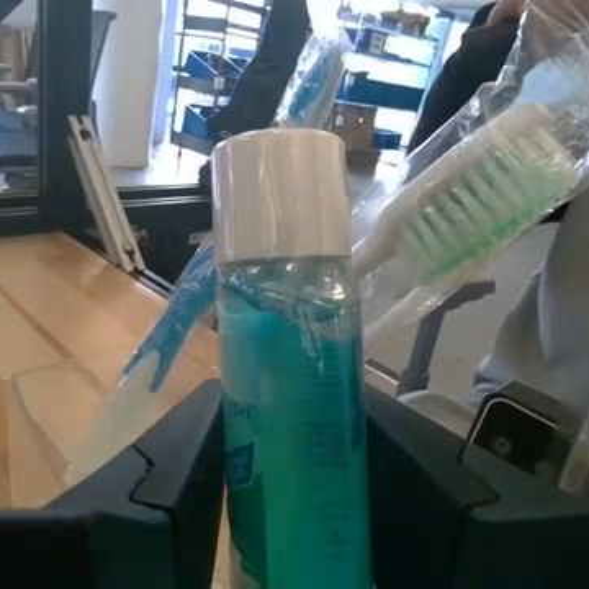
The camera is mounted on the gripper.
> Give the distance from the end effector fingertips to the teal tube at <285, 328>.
around 0.032 m
